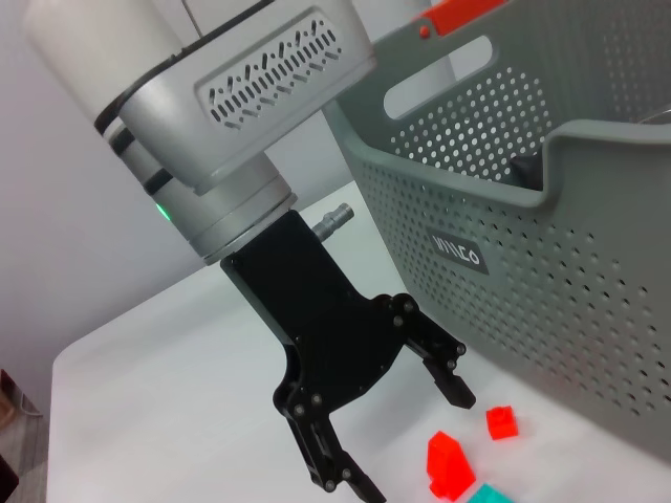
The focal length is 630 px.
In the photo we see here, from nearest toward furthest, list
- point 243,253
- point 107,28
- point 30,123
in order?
1. point 107,28
2. point 243,253
3. point 30,123

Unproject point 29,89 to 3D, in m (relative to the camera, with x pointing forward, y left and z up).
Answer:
(0.665, 0.323, 0.172)

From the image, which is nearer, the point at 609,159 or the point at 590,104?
the point at 609,159

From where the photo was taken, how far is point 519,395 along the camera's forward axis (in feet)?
1.297

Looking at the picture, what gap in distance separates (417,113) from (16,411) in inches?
90.50

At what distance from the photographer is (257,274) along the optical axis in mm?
300

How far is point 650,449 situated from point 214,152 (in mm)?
253

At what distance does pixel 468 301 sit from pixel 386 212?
9.0 centimetres

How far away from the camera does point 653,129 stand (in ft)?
0.646

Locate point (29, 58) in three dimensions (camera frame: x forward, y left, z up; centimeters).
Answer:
(65.5, 31.9, 20.1)

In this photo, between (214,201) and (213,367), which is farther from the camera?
(213,367)

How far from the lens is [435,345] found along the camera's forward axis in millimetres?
359

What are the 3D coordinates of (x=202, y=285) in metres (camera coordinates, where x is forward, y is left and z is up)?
(0.717, 0.157, -0.035)

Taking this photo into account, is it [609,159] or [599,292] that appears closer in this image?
[609,159]

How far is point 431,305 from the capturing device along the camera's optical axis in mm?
466

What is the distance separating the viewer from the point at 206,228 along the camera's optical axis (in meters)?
0.292

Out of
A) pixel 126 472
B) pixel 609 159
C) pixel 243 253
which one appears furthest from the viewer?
pixel 126 472

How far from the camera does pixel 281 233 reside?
0.991 ft

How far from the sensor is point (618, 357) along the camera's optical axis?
28.9cm

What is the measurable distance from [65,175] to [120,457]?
33.9 centimetres

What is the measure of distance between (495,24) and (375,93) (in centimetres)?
11.6

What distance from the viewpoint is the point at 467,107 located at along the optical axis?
0.532m

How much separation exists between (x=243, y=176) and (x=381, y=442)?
209 mm
